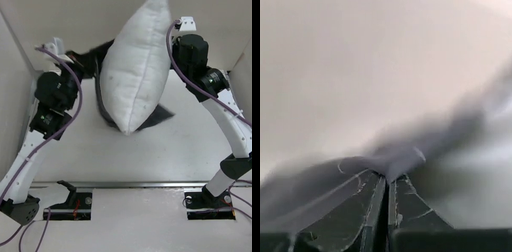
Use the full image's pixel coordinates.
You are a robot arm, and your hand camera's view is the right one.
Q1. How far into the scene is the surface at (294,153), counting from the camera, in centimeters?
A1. Roughly 69.8 centimeters.

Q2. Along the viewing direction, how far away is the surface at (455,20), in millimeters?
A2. Roughly 616 millimeters.

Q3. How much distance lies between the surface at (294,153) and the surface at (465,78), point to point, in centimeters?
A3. Roughly 40.0 centimeters.

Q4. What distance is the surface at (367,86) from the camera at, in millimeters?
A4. Roughly 643 millimeters.

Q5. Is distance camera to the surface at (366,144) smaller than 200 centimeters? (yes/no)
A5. Yes.

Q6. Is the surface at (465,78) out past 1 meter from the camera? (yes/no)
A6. No.

